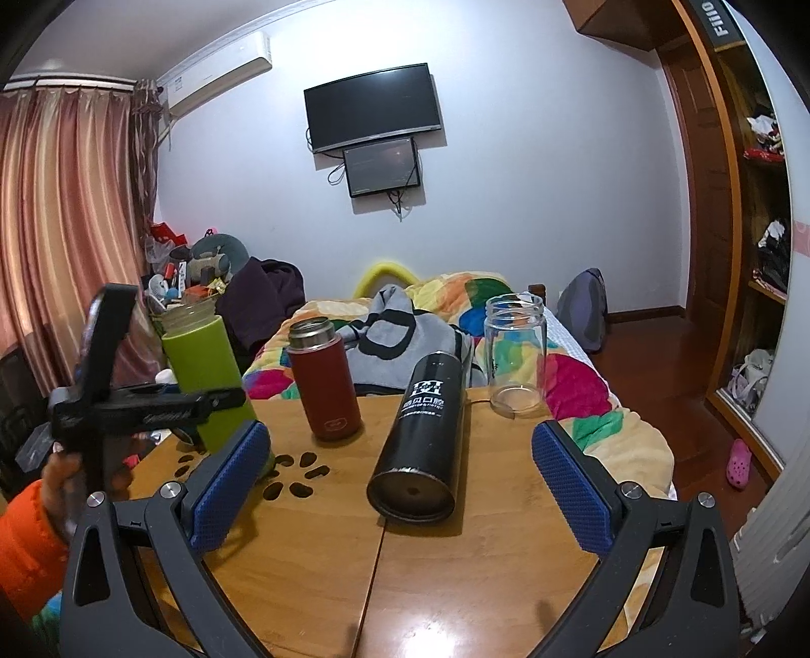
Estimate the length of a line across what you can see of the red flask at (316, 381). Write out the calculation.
Physical span ≈ 5.7 cm
Endpoints: (297, 386), (349, 373)
Apparent span = sqrt((349 - 297)^2 + (386 - 373)^2) = 54 px
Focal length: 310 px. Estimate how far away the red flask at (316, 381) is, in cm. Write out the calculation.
Depth = focal length * physical span / apparent span = 310 * 5.7 / 54 = 32.7 cm
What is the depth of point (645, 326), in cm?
169.6
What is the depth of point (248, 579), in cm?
16.0
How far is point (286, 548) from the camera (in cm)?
19.1
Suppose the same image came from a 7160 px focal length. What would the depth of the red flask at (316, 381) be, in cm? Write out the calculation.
Depth = focal length * physical span / apparent span = 7160 * 5.7 / 54 = 755.8 cm
